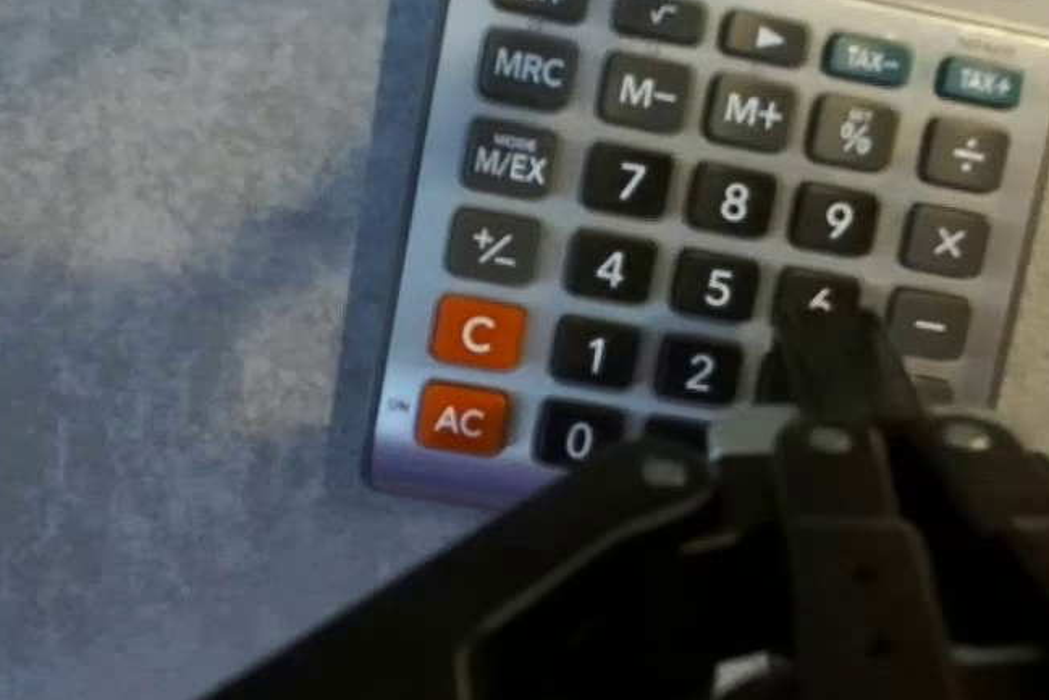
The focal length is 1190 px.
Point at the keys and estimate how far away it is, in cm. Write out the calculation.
Location: (718, 285)
Opposite edges: (675, 279), (756, 293)
Apparent size = √((756 − 675)² + (293 − 279)²) = 82 px
True size ≈ 1.4 cm
Depth = focal length × true size ÷ apparent size = 1190 × 1.4 ÷ 82 = 20.3 cm
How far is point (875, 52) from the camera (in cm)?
18.9
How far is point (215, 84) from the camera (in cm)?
19.5
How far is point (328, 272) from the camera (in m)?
0.199
